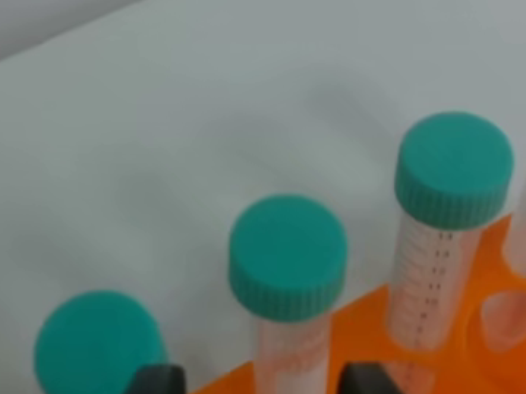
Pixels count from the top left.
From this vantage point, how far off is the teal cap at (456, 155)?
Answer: 15.6 cm
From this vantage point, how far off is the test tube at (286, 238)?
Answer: 14.9 cm
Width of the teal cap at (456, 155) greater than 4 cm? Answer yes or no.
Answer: no
